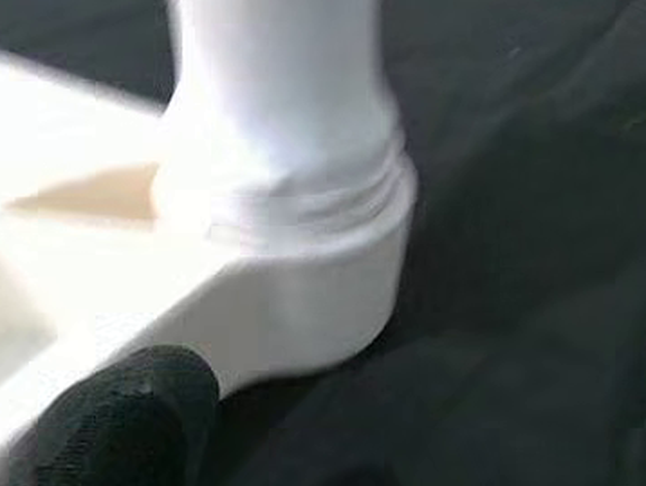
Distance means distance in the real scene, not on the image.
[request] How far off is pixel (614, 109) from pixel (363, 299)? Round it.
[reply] 18 centimetres
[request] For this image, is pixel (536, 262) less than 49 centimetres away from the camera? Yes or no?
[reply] Yes
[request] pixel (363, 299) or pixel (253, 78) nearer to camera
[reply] Pixel (253, 78)
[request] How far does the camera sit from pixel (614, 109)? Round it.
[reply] 30 centimetres
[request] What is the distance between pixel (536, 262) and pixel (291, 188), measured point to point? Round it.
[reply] 10 centimetres
